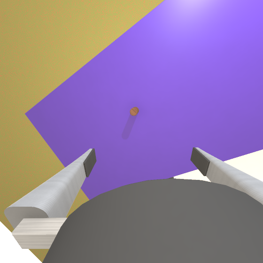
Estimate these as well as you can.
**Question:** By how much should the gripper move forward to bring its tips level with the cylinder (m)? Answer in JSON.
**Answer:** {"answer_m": 0.234}

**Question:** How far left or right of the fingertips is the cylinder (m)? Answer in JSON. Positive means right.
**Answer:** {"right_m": -0.003}

